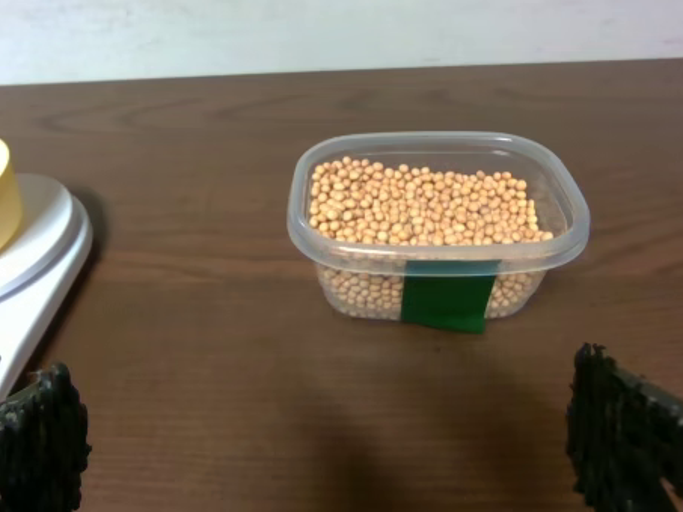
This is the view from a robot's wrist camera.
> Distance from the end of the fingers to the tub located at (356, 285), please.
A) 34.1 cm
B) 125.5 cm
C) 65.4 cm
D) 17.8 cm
D
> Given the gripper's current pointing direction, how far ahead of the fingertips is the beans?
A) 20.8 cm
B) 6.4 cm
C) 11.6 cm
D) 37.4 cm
A
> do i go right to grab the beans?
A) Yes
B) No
A
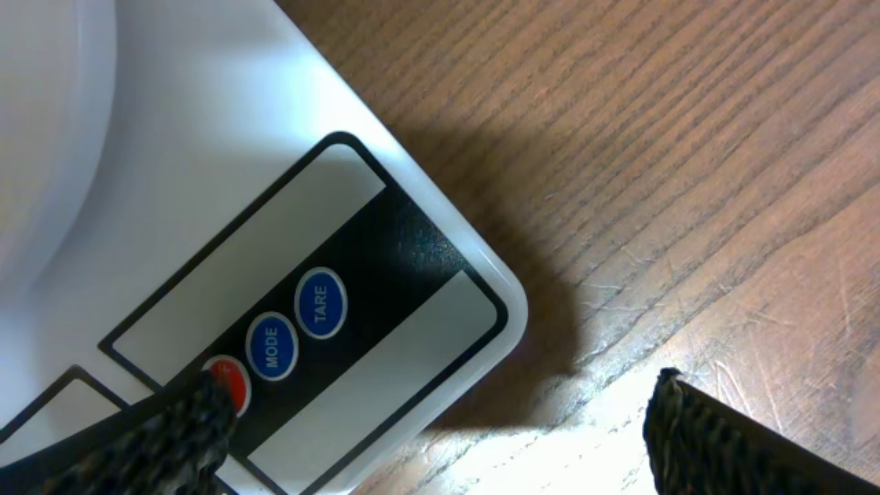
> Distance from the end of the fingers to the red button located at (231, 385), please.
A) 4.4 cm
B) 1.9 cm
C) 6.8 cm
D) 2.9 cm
A
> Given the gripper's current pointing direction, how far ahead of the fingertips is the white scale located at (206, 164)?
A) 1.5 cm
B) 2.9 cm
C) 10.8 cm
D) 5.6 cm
A
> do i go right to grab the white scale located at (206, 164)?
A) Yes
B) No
B
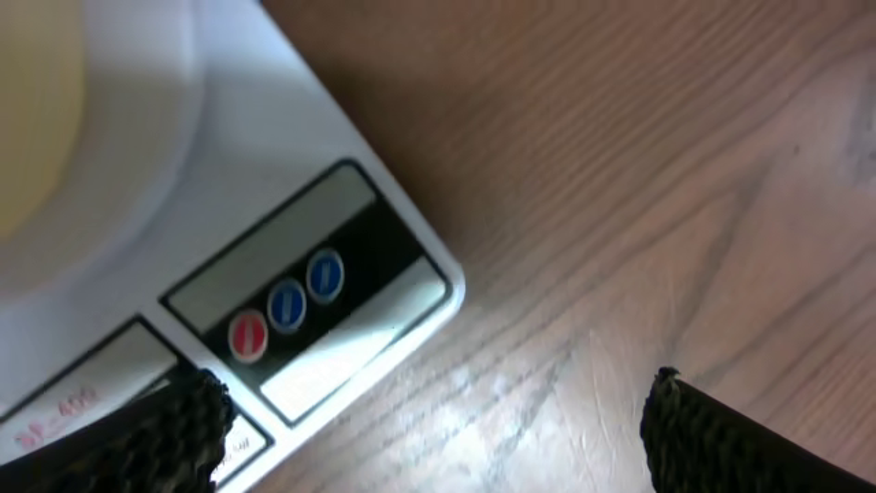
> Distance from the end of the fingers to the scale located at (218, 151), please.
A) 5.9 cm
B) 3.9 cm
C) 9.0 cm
C
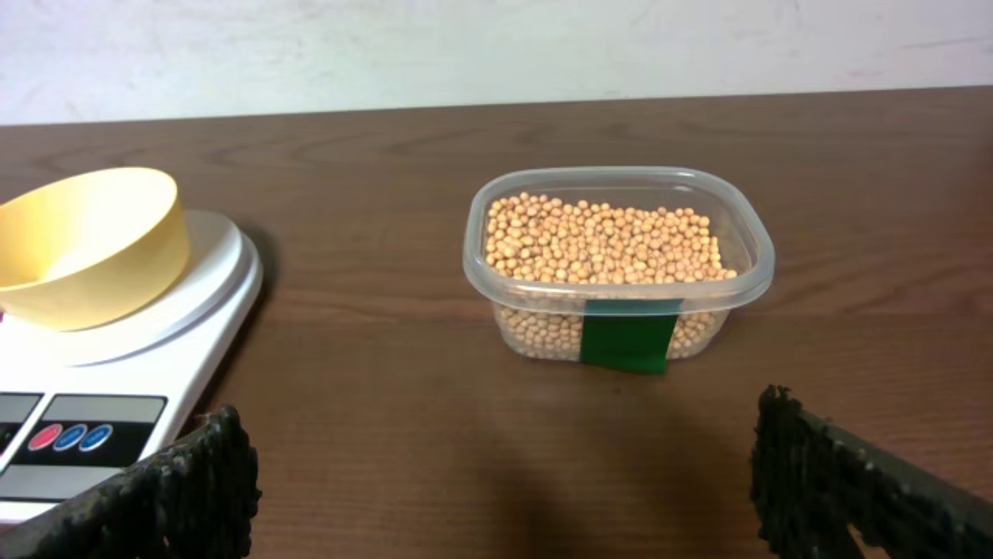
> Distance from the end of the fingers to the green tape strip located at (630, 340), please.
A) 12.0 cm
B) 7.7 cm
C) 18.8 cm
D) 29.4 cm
C
